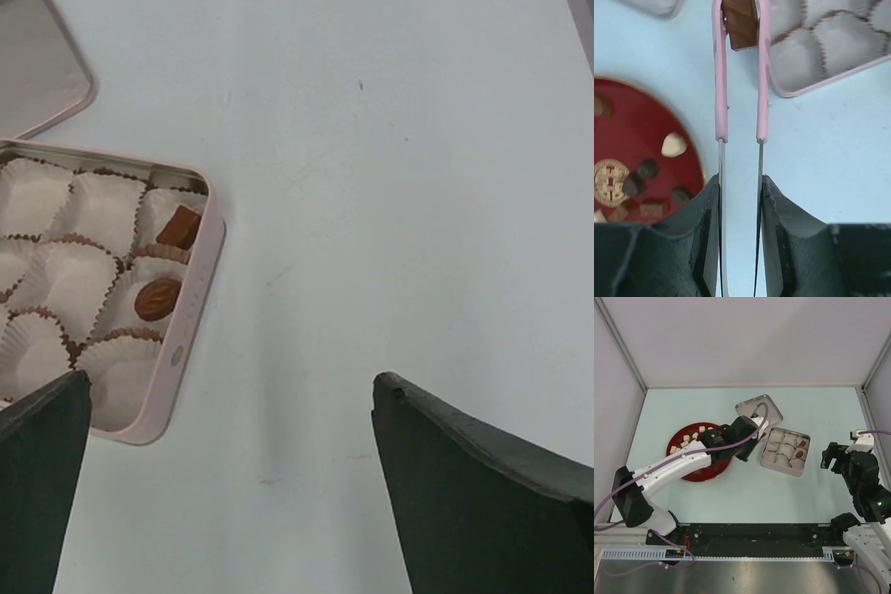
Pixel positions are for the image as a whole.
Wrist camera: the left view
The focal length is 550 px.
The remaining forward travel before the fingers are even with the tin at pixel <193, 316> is 15cm.
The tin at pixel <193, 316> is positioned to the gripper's left.
